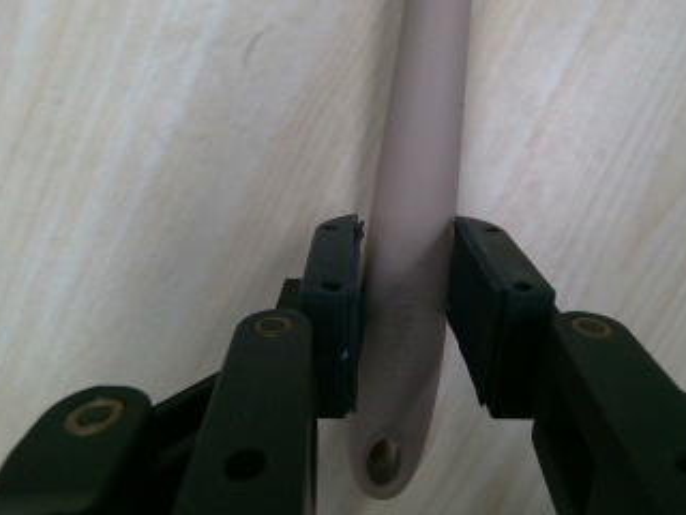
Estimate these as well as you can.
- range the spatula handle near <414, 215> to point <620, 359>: 46 millimeters
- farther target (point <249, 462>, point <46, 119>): point <46, 119>
